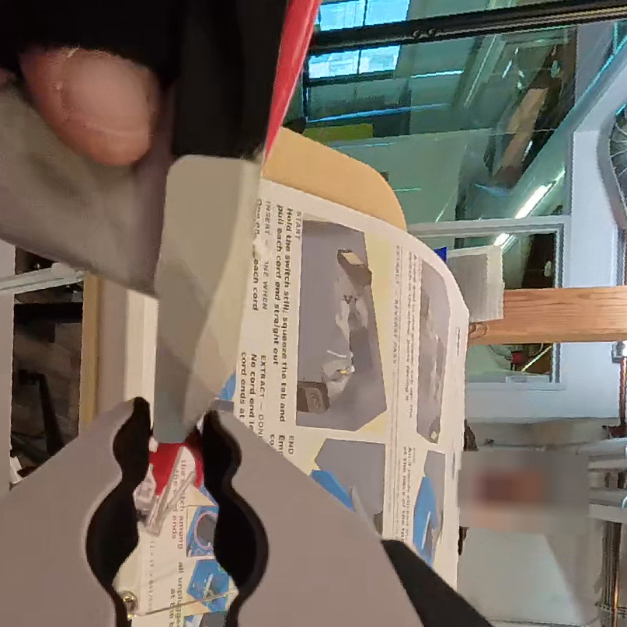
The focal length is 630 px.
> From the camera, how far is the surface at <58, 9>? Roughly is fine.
10 centimeters
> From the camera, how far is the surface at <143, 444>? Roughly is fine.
12 centimeters
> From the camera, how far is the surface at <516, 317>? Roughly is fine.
276 centimeters
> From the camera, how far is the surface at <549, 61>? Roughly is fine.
514 centimeters
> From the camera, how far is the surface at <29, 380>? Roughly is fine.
202 centimeters
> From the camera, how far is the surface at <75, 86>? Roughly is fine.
10 centimeters
